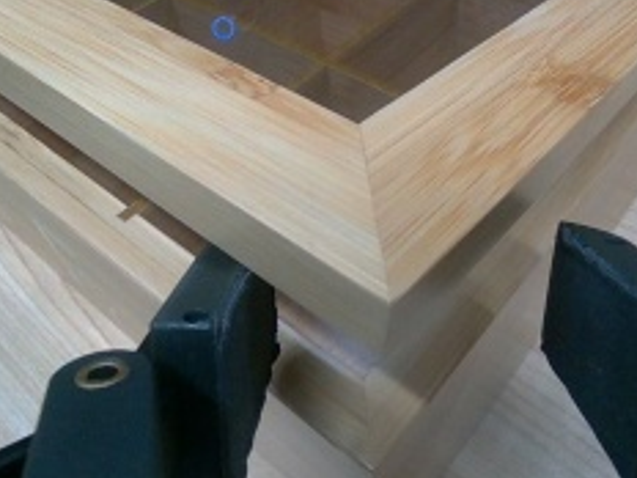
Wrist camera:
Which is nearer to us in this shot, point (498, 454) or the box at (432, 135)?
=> The box at (432, 135)
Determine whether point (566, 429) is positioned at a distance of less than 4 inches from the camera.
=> No
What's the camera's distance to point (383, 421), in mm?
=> Around 88 millimetres
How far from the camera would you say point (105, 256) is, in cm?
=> Around 12.3 centimetres
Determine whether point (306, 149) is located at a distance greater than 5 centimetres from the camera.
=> Yes
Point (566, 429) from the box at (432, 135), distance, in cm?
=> Around 12.5 centimetres
